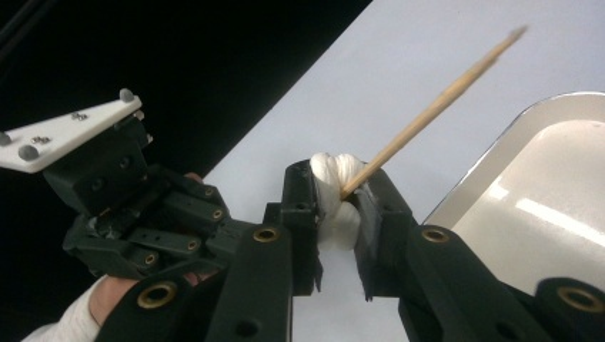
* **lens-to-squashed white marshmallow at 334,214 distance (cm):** 9.4
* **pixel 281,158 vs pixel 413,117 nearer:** pixel 413,117
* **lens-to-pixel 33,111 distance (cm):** 73.3
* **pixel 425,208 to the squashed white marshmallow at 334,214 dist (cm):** 15.4
